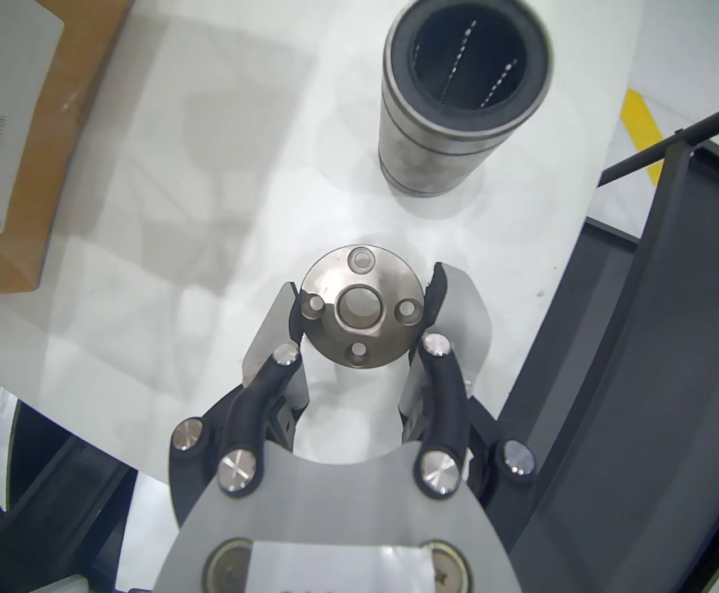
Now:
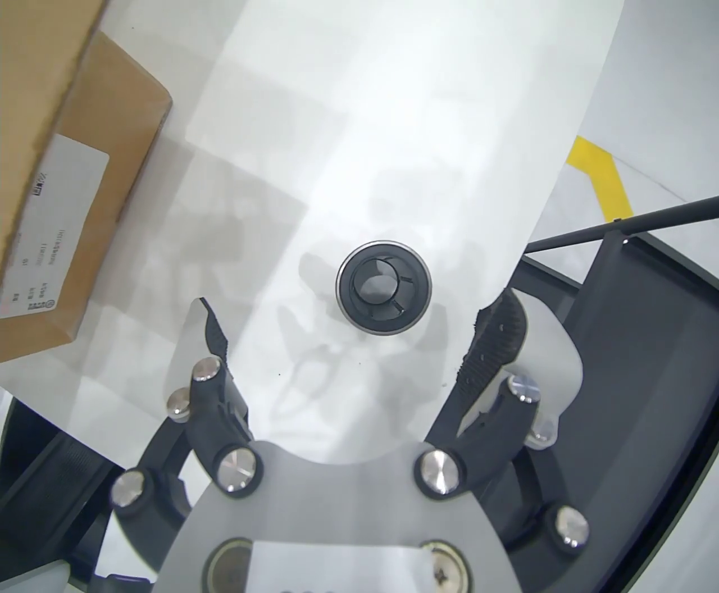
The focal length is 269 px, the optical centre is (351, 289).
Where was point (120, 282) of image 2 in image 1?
[85, 204]
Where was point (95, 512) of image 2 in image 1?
[113, 521]
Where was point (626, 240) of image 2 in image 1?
[692, 153]
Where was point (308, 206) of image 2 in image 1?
[317, 61]
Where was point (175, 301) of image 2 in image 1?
[152, 217]
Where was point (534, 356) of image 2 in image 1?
moved
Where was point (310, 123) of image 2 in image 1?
out of view
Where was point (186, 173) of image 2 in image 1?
[159, 49]
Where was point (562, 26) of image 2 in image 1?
out of view
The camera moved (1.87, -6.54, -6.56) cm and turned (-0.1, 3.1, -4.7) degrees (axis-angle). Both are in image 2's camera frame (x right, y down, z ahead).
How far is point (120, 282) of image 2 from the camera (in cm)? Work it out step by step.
In image 1: (85, 204)
Lens distortion: too large to triangulate
Depth by eye ≈ 22.3 cm
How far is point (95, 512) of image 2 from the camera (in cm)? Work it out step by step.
In image 1: (113, 521)
Lens distortion: too large to triangulate
Depth by eye ≈ 53.4 cm
